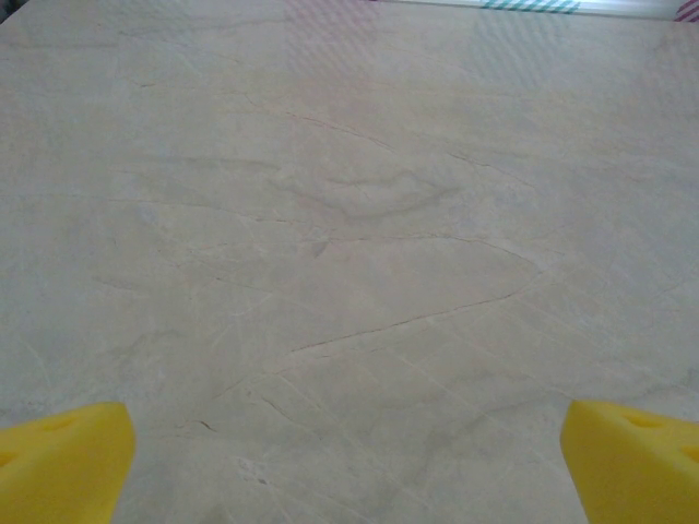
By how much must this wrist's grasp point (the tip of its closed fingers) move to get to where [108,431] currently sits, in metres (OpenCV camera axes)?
(-0.048, -0.001, -0.007)

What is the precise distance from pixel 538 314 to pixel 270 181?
14.5 cm

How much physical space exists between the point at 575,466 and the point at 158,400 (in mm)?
132

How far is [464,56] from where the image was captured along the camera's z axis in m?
0.320

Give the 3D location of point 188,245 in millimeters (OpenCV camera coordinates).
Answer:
(-71, -8, 198)

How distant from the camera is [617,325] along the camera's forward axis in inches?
7.10

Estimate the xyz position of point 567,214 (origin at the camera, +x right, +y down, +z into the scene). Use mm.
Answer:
(116, -25, 221)

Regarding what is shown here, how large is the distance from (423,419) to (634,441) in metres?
0.087

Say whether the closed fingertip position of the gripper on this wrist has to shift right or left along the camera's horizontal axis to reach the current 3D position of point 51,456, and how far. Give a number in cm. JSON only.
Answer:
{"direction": "left", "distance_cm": 4.9}

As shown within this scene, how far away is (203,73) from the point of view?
11.40 inches

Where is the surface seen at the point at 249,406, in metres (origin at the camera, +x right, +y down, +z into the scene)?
(-0.034, 0.051, 0.153)

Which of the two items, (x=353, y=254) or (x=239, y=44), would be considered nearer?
(x=353, y=254)

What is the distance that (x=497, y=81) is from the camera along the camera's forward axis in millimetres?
300

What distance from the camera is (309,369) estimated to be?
0.163 meters

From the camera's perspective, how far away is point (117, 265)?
18.9 cm

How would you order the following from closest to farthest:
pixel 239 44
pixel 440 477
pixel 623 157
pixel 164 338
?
pixel 440 477 → pixel 164 338 → pixel 623 157 → pixel 239 44

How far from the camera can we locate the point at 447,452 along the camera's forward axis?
14.6 centimetres

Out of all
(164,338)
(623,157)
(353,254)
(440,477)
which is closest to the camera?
(440,477)

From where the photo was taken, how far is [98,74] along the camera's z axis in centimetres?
28.4

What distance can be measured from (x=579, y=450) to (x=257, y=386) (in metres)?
0.107

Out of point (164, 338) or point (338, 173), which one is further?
point (338, 173)

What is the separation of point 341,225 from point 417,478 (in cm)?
11.5

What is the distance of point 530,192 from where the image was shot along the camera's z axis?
23.0 cm

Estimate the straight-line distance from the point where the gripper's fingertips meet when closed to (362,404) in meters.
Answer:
0.065

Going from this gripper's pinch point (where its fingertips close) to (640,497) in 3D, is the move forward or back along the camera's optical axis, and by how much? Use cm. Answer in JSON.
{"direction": "back", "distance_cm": 2.2}

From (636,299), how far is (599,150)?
0.361ft

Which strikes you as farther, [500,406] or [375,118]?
[375,118]
